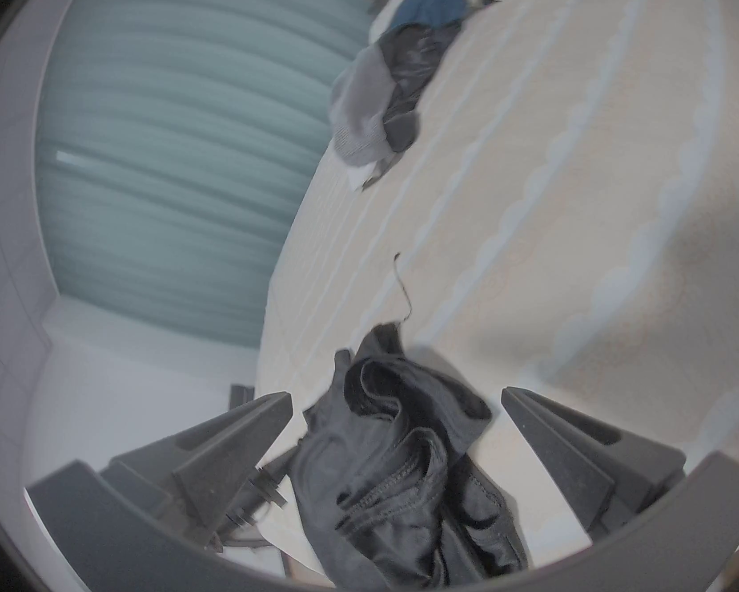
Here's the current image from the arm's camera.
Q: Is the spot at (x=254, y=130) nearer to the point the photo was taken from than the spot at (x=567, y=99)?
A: Nope
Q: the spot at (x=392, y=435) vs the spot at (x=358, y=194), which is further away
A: spot at (x=358, y=194)
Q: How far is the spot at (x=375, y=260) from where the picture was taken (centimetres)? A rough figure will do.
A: 28
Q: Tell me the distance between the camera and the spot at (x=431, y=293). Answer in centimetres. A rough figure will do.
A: 18
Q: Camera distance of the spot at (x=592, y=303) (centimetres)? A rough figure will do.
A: 8
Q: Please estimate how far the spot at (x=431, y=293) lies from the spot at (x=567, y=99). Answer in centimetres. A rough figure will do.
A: 18
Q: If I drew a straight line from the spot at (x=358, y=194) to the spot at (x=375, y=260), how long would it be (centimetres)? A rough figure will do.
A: 18
